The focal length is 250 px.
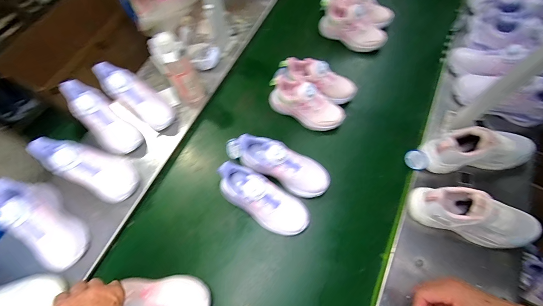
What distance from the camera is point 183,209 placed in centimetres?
60.5

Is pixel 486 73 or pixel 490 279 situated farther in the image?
pixel 486 73

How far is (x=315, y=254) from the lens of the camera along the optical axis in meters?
0.55

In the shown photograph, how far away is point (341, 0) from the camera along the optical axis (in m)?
0.73

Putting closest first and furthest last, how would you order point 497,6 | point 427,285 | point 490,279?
point 427,285, point 490,279, point 497,6

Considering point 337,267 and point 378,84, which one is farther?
point 378,84

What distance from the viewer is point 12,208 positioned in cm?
47.9

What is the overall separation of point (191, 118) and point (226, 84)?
0.16 meters

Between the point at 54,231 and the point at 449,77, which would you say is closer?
the point at 54,231

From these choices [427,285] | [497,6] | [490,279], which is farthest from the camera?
[497,6]

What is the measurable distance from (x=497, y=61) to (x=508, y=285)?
47.0 centimetres

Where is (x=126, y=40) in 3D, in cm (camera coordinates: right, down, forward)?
(-75.2, -58.2, 128.8)

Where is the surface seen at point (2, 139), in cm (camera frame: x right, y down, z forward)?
(-63.3, -3.1, 58.5)

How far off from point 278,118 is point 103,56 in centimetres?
110.5

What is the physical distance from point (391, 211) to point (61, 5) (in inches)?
66.03

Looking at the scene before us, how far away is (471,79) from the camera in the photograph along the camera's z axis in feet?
1.99

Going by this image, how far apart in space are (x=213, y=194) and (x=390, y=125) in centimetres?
48.8

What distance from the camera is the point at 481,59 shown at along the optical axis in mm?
596

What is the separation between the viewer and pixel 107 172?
1.844 ft

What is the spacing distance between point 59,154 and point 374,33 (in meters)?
0.84

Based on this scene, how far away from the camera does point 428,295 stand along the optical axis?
1.175ft

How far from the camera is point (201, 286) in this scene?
1.696ft

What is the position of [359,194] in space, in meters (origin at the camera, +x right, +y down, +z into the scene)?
(0.213, 0.101, 0.600)
